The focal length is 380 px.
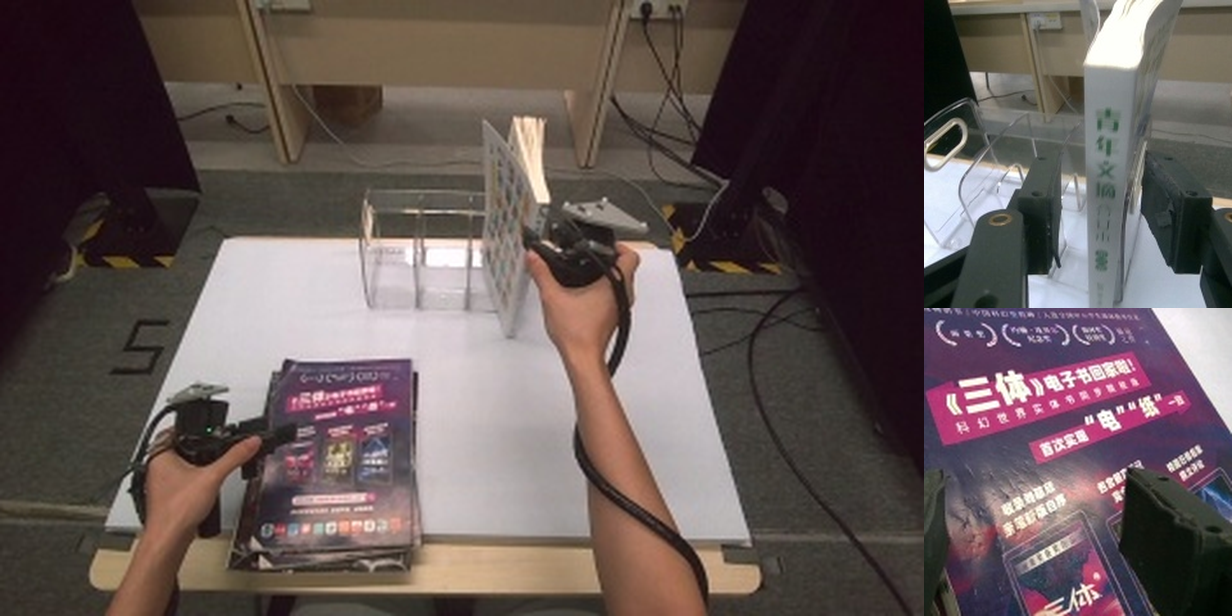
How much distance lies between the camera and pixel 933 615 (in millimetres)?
119

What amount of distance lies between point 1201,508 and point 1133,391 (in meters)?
0.134

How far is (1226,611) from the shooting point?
79 mm

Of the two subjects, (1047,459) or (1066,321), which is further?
(1066,321)

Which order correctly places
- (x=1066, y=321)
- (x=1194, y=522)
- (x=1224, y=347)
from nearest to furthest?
1. (x=1194, y=522)
2. (x=1066, y=321)
3. (x=1224, y=347)

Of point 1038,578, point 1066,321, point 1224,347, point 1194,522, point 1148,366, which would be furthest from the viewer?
point 1224,347

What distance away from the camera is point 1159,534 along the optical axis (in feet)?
0.295

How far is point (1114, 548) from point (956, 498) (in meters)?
0.066

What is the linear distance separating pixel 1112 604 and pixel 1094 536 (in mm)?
26

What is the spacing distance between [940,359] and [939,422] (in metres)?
0.032

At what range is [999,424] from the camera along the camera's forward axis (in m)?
0.153

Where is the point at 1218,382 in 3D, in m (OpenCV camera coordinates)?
(0.103, -0.059, 0.309)

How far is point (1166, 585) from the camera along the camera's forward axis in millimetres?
87

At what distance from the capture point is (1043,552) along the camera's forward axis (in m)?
0.137

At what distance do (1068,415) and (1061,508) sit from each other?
0.048 meters

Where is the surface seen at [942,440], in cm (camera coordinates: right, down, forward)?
(-5.0, -0.8, 13.4)

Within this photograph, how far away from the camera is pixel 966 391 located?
0.151 m

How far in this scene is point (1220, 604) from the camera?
80 mm

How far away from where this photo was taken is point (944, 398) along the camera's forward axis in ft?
0.470

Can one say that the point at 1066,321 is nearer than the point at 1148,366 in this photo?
Yes

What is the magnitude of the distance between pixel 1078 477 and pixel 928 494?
88mm

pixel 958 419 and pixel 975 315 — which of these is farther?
pixel 975 315

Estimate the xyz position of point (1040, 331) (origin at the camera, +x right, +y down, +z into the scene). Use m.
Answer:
(-0.020, -0.067, 0.196)
